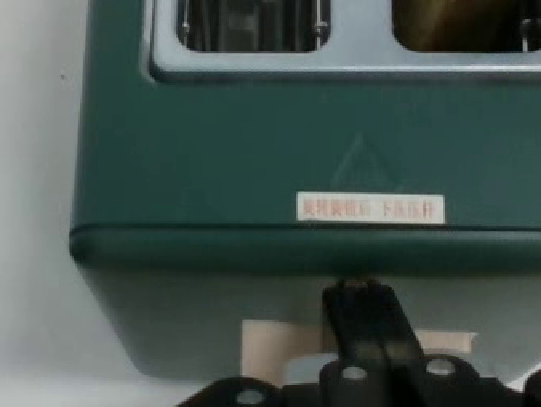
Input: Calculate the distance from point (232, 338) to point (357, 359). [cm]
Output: 11.9 cm
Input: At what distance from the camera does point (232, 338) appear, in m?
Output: 0.268 m
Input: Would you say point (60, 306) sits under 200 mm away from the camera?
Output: no
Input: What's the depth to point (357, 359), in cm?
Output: 15.2 cm
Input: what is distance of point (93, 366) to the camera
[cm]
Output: 35.0 cm
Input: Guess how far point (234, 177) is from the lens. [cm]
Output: 20.4 cm
